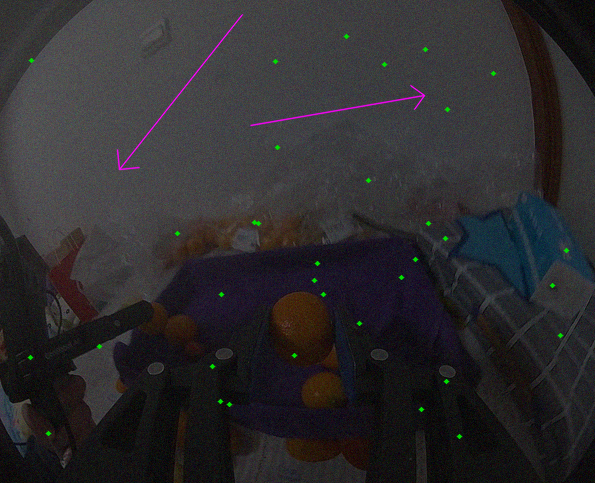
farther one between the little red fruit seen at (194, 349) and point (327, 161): point (327, 161)
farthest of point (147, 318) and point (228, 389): point (147, 318)
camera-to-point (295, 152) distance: 37.8 centimeters
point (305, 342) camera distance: 10.0 centimeters
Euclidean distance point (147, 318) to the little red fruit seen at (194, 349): 6.7 centimeters
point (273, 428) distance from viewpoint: 13.4 centimeters
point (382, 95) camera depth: 30.7 centimeters
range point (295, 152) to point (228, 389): 38.5 centimeters
